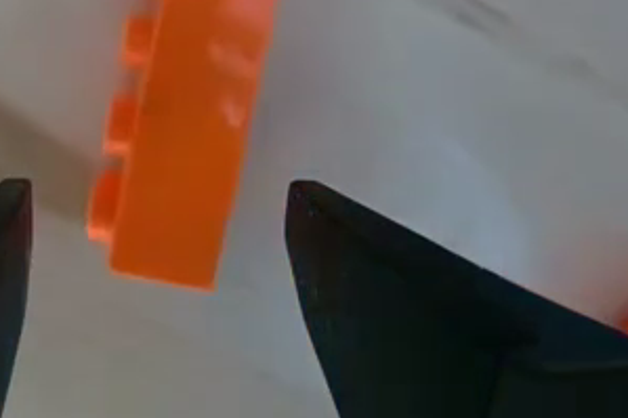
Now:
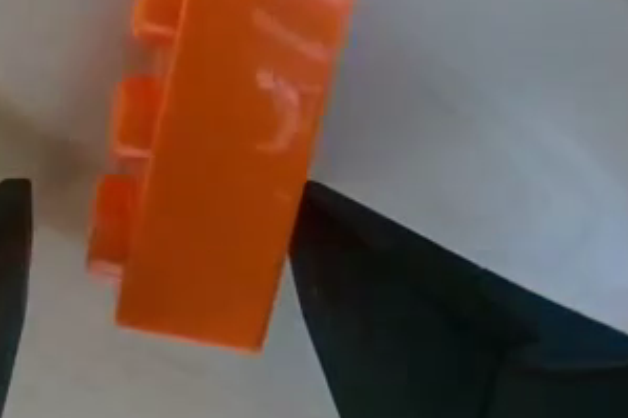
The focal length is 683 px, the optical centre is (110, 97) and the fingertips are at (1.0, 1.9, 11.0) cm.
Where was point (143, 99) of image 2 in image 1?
[126, 107]
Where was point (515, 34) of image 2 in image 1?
[407, 62]
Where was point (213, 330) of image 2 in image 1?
[181, 275]
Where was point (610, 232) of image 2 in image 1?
[486, 207]
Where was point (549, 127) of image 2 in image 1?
[435, 128]
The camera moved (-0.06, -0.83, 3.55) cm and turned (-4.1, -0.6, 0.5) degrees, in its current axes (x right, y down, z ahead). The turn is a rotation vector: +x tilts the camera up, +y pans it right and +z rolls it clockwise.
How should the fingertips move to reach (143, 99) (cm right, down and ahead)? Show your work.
Match in image 1: (126, 107)
Lens distortion: small
Corrected for the turn = (126, 107) rotated by (4.1, 0.6, -0.5) degrees = (133, 58)
Shift in y = 58 - 99 = -41 px
Pixels from centre = 58 - 97 = -39 px
Depth = (focal length · move down - pixels from centre · move ahead) / shift = (683 · (-0.83) - (-39) · 3.55) / (-41) = (-566.89 - (-138.45)) / (-41) = -428.44 / (-41) = 10.4 cm
Right of the camera = (x - centre x) · depth / focal length = (143 - 110) · 10.4 / 683 = 0.5 cm
Down from the camera = (y - centre y) · depth / focal length = (99 - 97) · 10.4 / 683 = 0.0 cm
From the fingertips = (right, down, depth) - fingertips = (0.5, 0.0, 10.4) - (1.0, 1.9, 11.0) = (-0.5, -1.9, -0.6) cm
Would the fingertips close on that exact spot? no
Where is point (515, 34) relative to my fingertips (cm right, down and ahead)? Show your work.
Match in image 1: (407, 62)
Lens distortion: small
Corrected for the turn = (407, 62) rotated by (4.1, 0.6, -0.5) degrees = (417, 10)
Shift in x = 417 - 515 = -98 px
Pixels from centre = 417 - 110 = 307 px
Depth = (focal length · move right - pixels from centre · move ahead) / shift = (683 · (-0.06) - 307 · 3.55) / (-98) = (-40.98 - 1089.85) / (-98) = -1130.83 / (-98) = 11.5 cm
Right of the camera = (x - centre x) · depth / focal length = (515 - 110) · 11.5 / 683 = 6.8 cm
Down from the camera = (y - centre y) · depth / focal length = (34 - 97) · 11.5 / 683 = -1.1 cm
From the fingertips = (right, down, depth) - fingertips = (6.8, -1.1, 11.5) - (1.0, 1.9, 11.0) = (5.8, -3.0, 0.5) cm
Would the fingertips close on that exact spot? no
